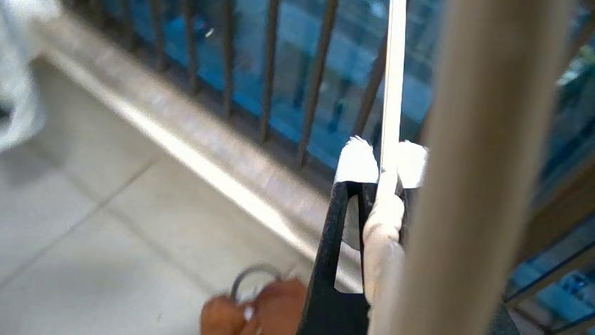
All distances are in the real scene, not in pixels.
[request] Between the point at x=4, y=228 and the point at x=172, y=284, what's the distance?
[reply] ~0.56 metres
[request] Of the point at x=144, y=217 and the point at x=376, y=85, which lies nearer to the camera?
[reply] The point at x=376, y=85
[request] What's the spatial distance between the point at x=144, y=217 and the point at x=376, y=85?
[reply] ~0.97 metres
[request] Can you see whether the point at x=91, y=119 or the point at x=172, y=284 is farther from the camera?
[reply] The point at x=91, y=119
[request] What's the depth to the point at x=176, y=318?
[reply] ~1.36 metres
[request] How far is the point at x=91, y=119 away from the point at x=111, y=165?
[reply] ~0.22 metres
